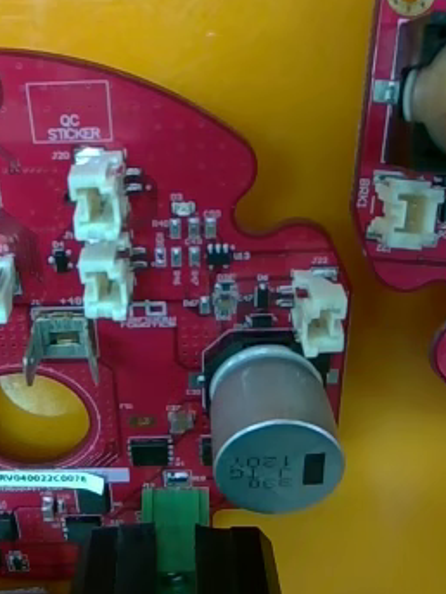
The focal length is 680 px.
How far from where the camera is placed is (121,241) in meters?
0.082

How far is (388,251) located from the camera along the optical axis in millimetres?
87

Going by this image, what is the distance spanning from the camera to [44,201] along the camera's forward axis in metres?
0.082

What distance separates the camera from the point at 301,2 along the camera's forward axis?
0.085m

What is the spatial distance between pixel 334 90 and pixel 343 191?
1.4 centimetres

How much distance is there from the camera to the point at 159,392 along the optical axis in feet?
0.315

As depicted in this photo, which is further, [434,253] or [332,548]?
[332,548]

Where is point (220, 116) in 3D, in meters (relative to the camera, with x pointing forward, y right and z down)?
(0.090, 0.000, -0.024)

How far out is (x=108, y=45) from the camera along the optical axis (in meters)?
0.085

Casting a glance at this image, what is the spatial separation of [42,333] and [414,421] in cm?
6.1

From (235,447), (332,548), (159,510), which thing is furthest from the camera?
(332,548)

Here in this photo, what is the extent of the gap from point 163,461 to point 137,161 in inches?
1.76

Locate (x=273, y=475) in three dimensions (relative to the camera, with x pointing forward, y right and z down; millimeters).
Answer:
(83, 6, 21)

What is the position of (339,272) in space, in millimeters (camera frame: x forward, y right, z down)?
(91, 15, -3)

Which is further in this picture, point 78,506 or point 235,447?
point 78,506

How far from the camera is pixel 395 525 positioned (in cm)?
12.1

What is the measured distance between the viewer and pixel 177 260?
0.087 m

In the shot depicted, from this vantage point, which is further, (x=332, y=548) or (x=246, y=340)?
(x=332, y=548)

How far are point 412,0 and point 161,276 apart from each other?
1.79 inches

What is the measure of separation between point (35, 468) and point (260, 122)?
0.197ft

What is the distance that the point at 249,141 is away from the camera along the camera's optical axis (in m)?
0.091

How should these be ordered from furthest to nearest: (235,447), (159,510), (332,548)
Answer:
1. (332,548)
2. (159,510)
3. (235,447)
